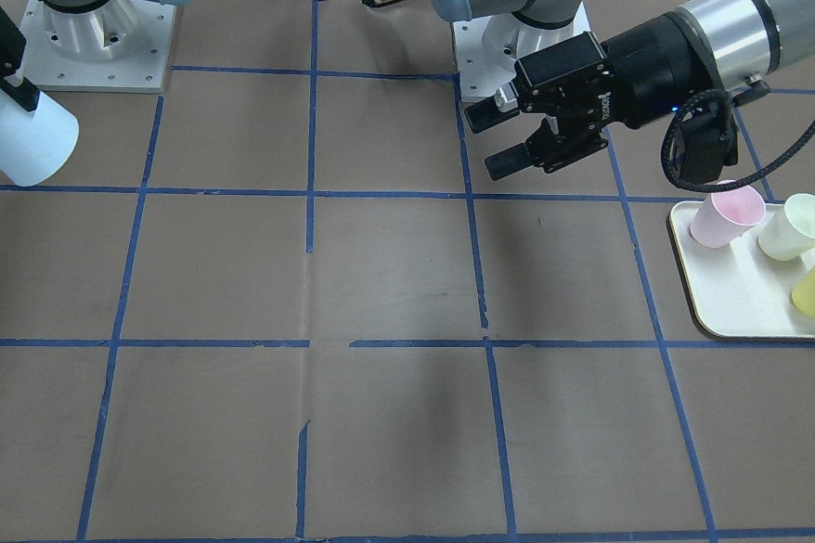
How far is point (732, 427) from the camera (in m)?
0.827
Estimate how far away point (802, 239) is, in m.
0.887
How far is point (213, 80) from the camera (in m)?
1.080
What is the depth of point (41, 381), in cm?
80.9
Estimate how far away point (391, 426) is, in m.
0.802
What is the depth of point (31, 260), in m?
0.897
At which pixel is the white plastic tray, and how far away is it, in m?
(737, 291), 0.917 m
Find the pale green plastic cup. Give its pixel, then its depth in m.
(804, 221), 0.932 m
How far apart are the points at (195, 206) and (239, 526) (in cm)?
44.6
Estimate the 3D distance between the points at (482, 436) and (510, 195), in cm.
37.3
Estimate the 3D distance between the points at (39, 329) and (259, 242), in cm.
30.9
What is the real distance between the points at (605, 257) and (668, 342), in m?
0.144
